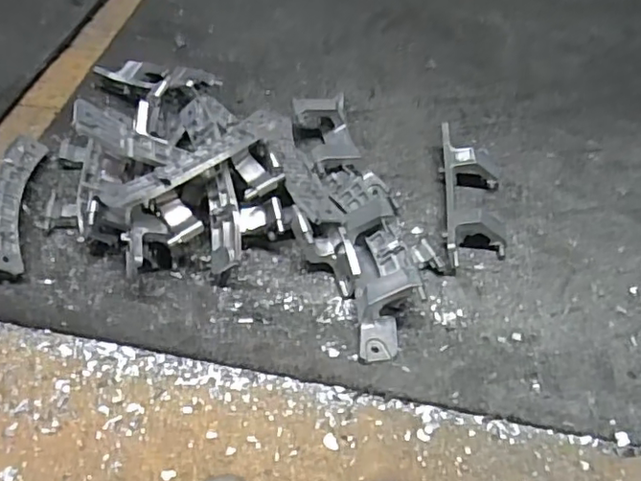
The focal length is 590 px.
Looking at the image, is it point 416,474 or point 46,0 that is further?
point 46,0

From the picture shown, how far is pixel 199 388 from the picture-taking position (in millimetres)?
412

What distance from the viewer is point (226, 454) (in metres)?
0.382

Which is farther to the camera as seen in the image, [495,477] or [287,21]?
[287,21]

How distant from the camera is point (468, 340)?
17.72 inches

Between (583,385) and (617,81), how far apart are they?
1.322 feet

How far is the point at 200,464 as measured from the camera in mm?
379

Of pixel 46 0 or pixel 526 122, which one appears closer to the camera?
pixel 526 122

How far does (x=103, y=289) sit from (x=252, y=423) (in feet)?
0.538

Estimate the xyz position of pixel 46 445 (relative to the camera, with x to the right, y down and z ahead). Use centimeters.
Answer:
(-17.9, 13.3, 38.2)

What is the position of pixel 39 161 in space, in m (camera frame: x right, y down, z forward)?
(-0.259, -0.073, 0.541)

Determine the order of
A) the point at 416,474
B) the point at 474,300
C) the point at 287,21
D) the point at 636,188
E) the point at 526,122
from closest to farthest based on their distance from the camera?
the point at 416,474
the point at 474,300
the point at 636,188
the point at 526,122
the point at 287,21

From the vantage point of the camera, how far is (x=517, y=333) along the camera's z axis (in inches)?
18.04

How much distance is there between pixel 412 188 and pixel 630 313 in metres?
0.213

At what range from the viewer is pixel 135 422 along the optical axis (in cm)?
39.6

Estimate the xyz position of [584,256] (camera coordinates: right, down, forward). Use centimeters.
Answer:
(23.1, 1.4, 51.4)

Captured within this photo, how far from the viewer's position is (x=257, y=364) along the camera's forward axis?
420mm

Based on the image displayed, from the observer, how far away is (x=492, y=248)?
51.4 cm

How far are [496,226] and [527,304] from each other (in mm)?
80

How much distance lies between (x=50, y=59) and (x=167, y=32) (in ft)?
0.442

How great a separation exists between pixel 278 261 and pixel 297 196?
60 millimetres

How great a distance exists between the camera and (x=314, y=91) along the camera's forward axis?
64.0 centimetres

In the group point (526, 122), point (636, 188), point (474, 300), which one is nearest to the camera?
point (474, 300)
